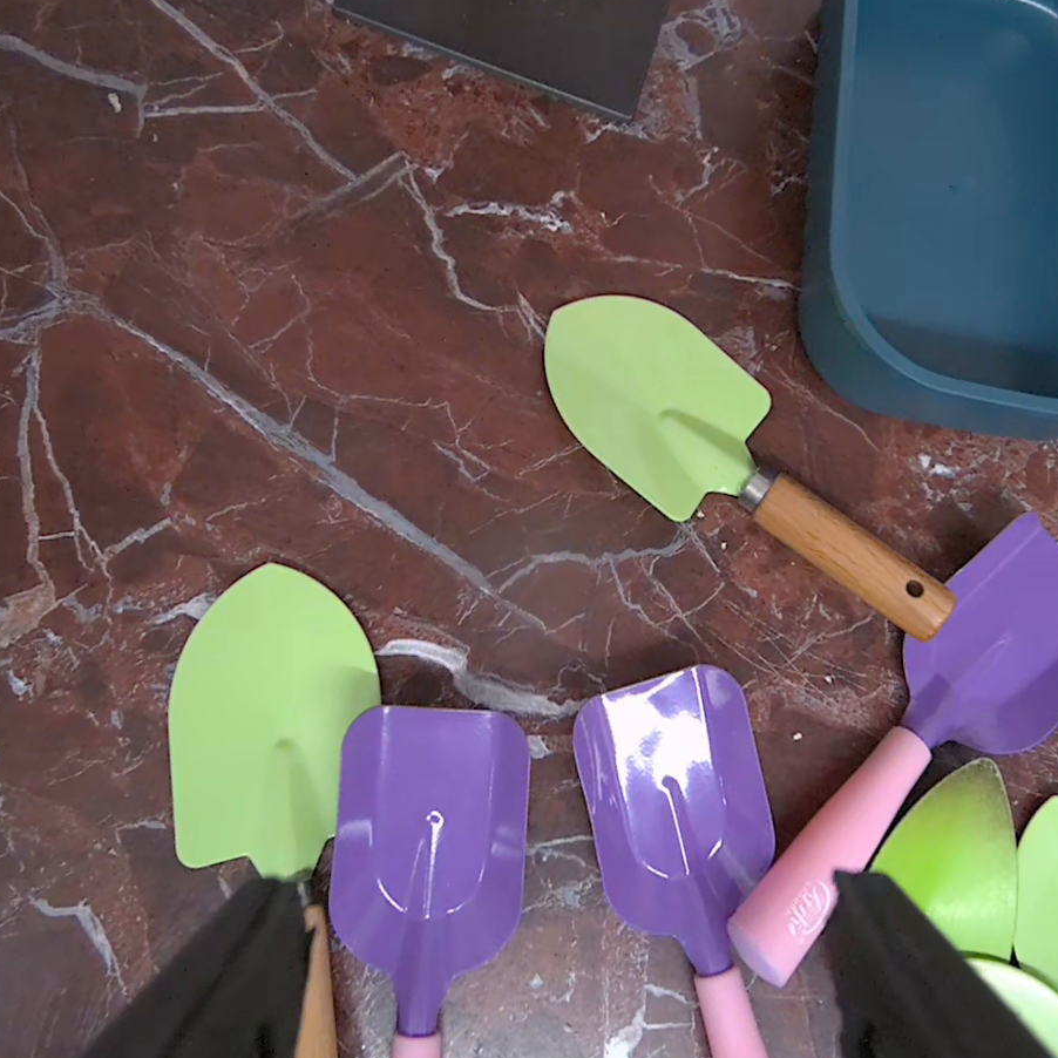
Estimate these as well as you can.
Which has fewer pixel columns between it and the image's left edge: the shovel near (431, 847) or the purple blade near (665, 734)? The shovel
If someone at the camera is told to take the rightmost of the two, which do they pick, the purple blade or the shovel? The purple blade
